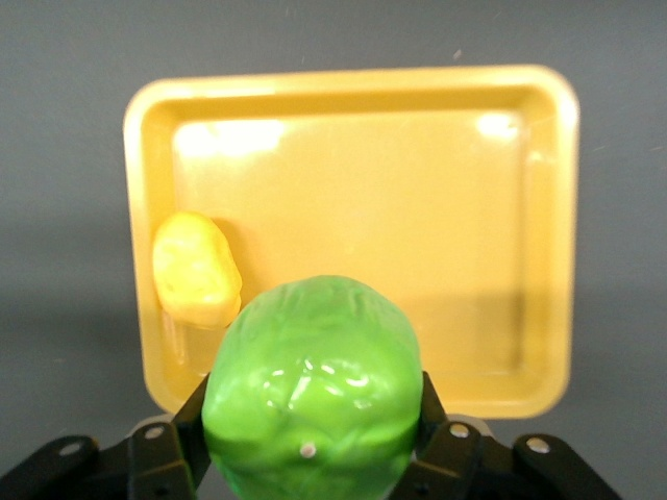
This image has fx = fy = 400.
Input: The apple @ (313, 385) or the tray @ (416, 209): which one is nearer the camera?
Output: the apple
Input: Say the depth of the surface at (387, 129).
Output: 319 mm
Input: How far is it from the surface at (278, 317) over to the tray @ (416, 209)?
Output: 227 mm
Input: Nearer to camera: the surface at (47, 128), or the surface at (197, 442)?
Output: the surface at (197, 442)
